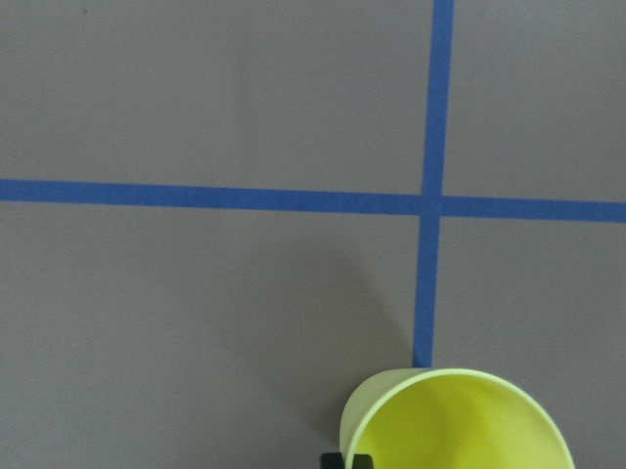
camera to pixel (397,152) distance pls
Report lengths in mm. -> 230 mm
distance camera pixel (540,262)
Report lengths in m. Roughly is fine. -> 0.24 m
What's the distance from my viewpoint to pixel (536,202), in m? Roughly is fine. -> 0.24 m
